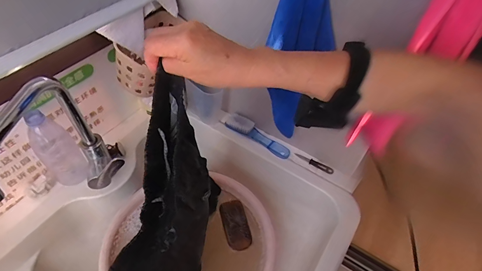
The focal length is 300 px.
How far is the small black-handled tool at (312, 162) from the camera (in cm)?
74.8
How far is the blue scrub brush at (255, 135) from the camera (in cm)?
78.0
